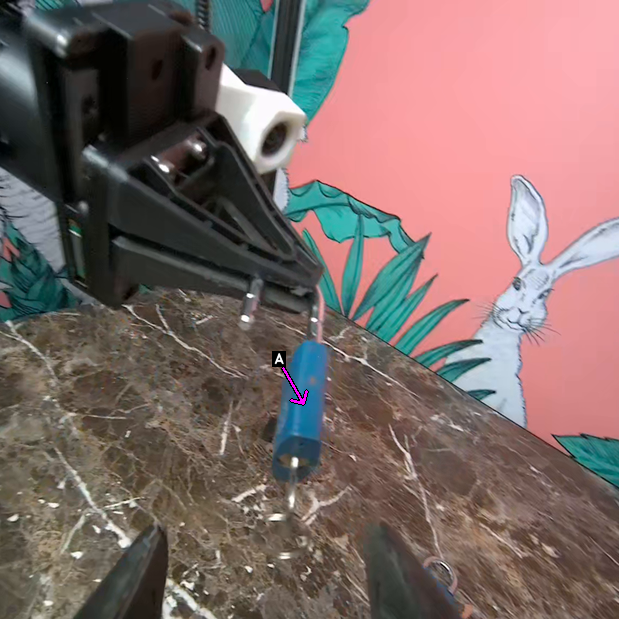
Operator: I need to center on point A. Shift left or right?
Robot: Right.
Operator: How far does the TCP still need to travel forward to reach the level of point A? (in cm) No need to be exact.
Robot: About 3 cm.
